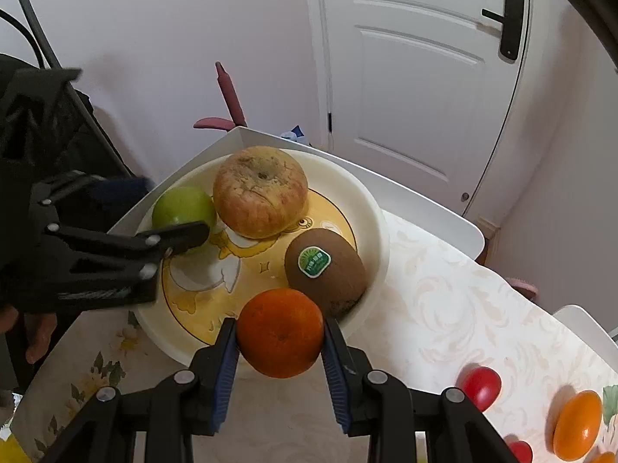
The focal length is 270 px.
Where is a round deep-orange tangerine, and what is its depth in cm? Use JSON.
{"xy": [281, 331], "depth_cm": 10.1}
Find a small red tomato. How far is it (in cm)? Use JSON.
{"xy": [478, 386], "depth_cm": 11.9}
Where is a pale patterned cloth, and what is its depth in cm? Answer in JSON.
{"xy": [450, 301], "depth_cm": 17.2}
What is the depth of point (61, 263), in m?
0.086
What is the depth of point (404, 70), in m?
0.722
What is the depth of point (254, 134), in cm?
26.3
